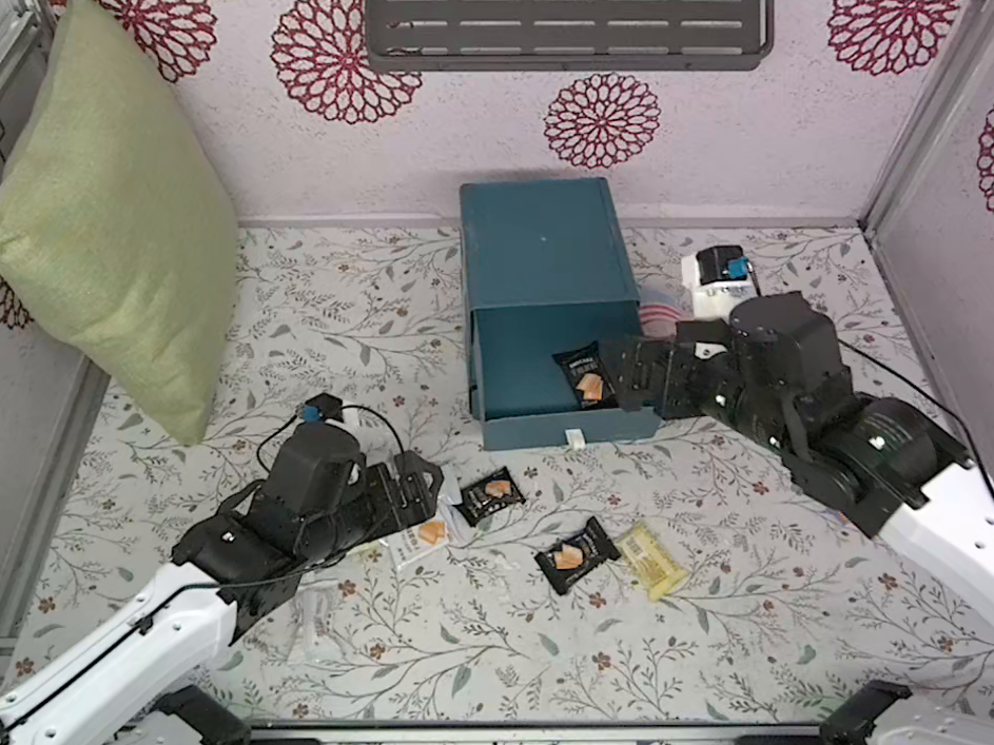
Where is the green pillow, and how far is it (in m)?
(135, 270), 0.858 m
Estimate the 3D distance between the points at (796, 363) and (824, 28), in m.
0.70
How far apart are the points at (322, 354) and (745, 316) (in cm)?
66.8
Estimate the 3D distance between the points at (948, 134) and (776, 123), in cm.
23.1
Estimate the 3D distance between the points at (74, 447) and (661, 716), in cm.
77.9
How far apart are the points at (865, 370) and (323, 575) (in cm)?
76.1
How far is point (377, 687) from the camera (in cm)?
81.7
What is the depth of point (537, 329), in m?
0.92
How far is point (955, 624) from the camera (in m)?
0.85
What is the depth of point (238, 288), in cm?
117.2
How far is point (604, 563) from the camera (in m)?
0.90
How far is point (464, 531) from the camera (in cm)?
91.6
